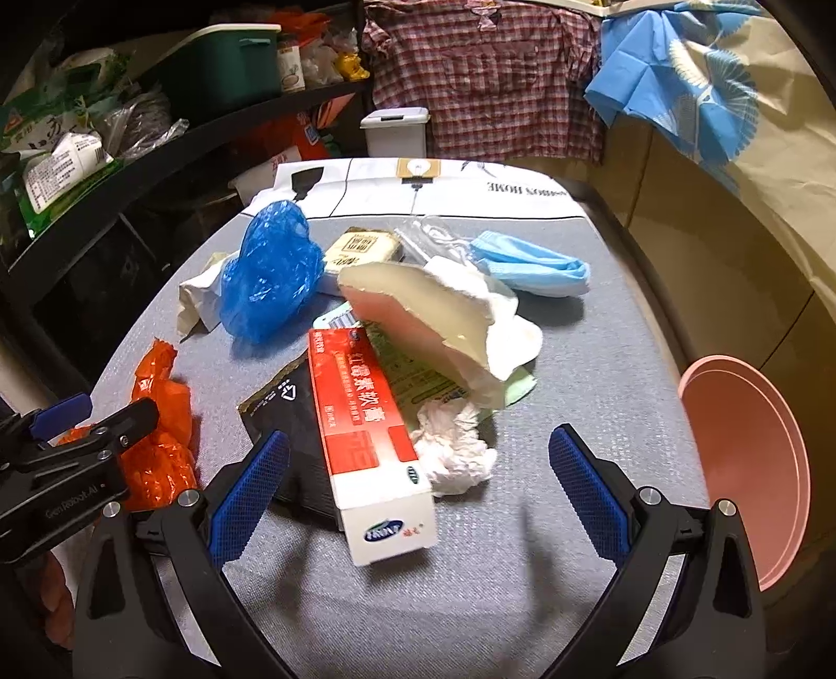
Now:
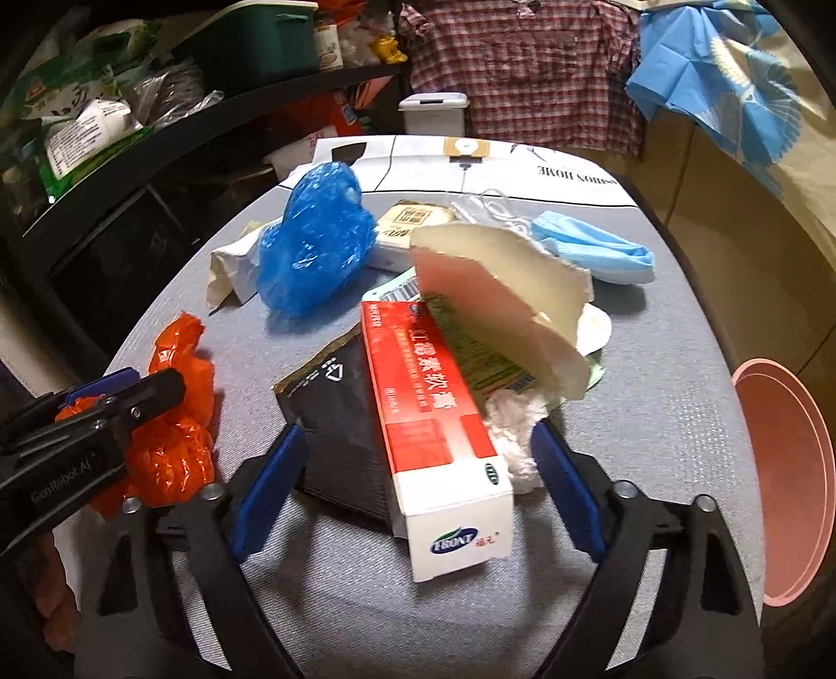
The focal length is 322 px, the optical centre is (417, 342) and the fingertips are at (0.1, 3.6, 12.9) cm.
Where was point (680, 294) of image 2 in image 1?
[619, 301]
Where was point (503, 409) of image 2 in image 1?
[433, 418]
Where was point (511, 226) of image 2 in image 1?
[448, 250]
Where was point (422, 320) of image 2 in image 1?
[360, 345]
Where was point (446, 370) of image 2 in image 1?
[379, 388]
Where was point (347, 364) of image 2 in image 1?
[300, 384]
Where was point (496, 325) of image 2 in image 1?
[419, 348]
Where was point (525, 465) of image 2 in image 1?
[459, 467]
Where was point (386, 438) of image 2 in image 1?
[325, 448]
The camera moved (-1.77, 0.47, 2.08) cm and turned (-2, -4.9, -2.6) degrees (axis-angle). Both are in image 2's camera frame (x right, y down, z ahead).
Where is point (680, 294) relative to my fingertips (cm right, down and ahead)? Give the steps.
Match in image 1: (619, 301)
Lens distortion: too large to triangulate
Estimated depth ≈ 18.3 cm
Right of the camera ≈ 20.1 cm
Down from the camera ≈ -3.7 cm
From the fingertips = (right, down, depth) - fingertips = (20.1, -3.7, 18.3) - (0.1, 3.6, 12.9) = (20.0, -7.3, 5.4) cm
Between the fingers? no
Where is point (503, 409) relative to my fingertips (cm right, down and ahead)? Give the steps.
Match in image 1: (433, 418)
Lens distortion: too large to triangulate
Estimated depth ≈ 12.4 cm
Right of the camera ≈ 3.5 cm
Down from the camera ≈ 2.7 cm
From the fingertips = (right, down, depth) - fingertips = (3.5, 2.7, 12.4) - (0.1, 3.6, 12.9) = (3.4, -0.9, -0.5) cm
Between the fingers? maybe
